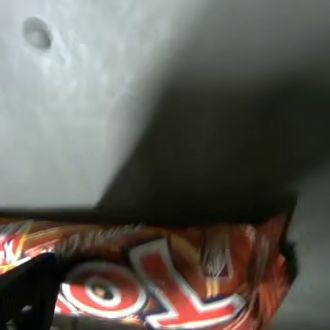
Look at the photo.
<question>How should I move — left/right, up/down — so the gripper aims at the red-orange snack packet seen at (131,267)?</question>
<answer>left: 18 mm and up: 7 mm</answer>
